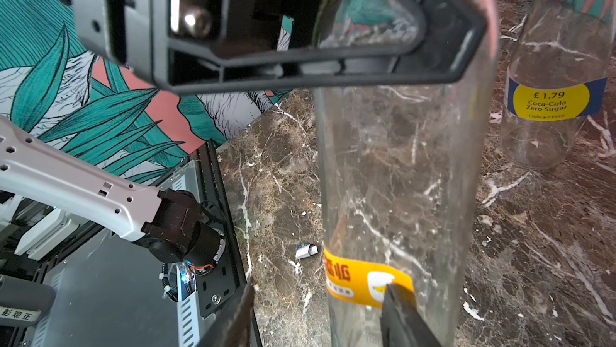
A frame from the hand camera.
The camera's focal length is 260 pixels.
Question: Sideways distance, fingertips to the bottle at (556, 72) (metres)? A rough figure will do. Return JSON. Count right as positive.
Answer: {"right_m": 0.21}

Question: Homework: in the wrist camera image, how far above or below the gripper axis is the bottle at (556, 72) (metres)? A rough figure will do. Return JSON. Positive means up.
Answer: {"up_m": 0.04}

Question: you're the gripper. is the yellow label at (559, 103) less than 0.2 m from your fingertips? Return JSON.
Answer: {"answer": false}

Question: Forward distance along the gripper's pointing direction, fingertips to the bottle at (556, 72) (metres)? A rough figure will do. Return JSON.
Answer: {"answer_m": 0.17}

